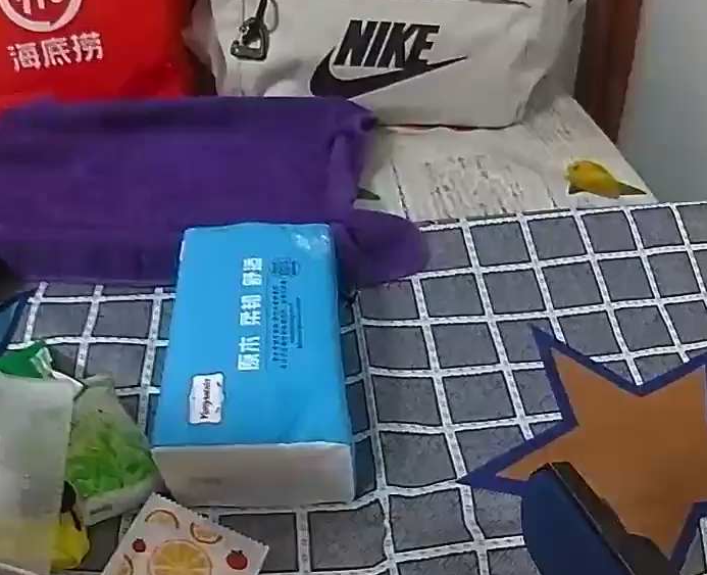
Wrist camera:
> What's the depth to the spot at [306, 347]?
29.7 cm
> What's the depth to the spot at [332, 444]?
26.6 cm
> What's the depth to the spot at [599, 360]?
37.3 cm
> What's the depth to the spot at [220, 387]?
27.8 cm
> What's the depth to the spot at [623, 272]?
41.8 cm
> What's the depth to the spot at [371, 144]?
55.2 cm
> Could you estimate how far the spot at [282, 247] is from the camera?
35.0 cm
